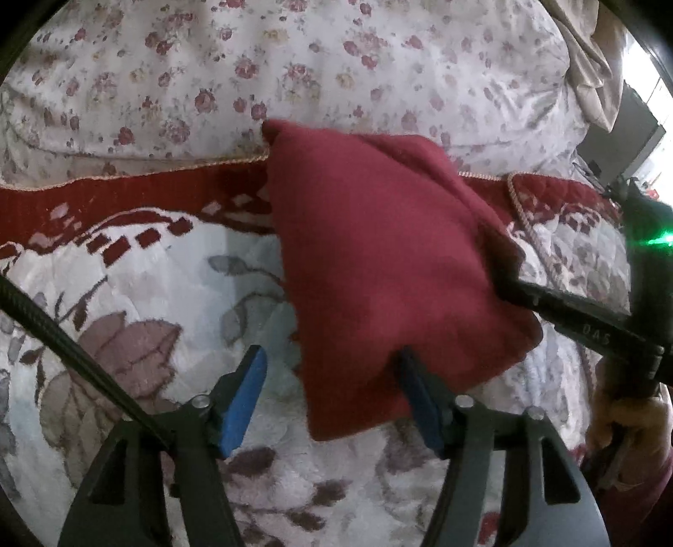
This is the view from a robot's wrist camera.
Question: Could you check which is nearer to the camera, the surface at (226, 391) or the rose-print sheet seen at (295, 63)?
Answer: the surface at (226, 391)

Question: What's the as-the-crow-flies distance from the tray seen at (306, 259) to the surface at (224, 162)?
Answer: no tray visible

Question: Tell me the distance from the viewpoint to the surface at (374, 397).
Answer: roughly 4.4 inches

Question: Checking: how far is the surface at (317, 442) from the surface at (417, 376)?
Answer: roughly 3.0 inches

